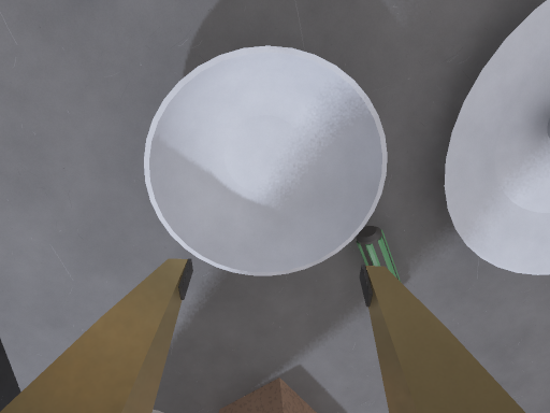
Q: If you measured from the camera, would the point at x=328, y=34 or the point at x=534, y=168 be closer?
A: The point at x=328, y=34
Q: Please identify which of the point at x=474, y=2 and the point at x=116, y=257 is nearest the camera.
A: The point at x=474, y=2
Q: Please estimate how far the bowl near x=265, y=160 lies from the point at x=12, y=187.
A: About 18.2 centimeters
